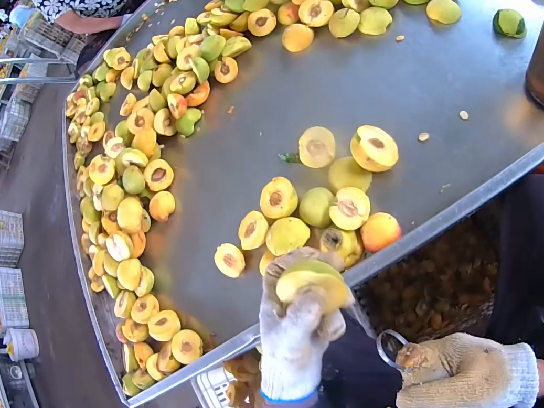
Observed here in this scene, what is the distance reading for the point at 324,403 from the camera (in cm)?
29.3

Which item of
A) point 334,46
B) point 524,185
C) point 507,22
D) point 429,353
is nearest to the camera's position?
point 429,353

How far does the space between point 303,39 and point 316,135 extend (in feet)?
0.76

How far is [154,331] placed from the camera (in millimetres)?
549

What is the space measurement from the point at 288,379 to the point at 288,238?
0.23 metres

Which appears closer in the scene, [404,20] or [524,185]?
[524,185]

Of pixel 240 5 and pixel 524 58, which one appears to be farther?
pixel 240 5

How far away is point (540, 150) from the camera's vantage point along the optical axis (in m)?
0.31

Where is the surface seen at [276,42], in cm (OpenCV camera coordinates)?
(-0.2, -34.5, 62.7)

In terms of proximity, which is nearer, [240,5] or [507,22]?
[507,22]

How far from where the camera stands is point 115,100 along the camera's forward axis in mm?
929

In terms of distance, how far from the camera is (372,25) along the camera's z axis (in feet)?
1.65

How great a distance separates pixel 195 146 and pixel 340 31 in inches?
14.58

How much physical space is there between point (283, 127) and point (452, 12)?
384 millimetres

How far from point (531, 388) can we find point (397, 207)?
0.32 m

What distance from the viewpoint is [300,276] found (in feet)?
0.86

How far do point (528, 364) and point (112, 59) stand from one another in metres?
1.18

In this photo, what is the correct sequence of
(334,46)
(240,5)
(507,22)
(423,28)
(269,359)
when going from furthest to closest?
(240,5) > (334,46) > (423,28) > (507,22) > (269,359)

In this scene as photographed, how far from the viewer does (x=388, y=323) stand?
64.7 cm

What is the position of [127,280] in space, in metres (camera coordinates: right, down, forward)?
(-0.308, 0.150, 0.614)

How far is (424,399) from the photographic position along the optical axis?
182 millimetres

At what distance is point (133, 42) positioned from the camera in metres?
0.97

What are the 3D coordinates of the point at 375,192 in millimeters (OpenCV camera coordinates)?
(155, -18, 466)
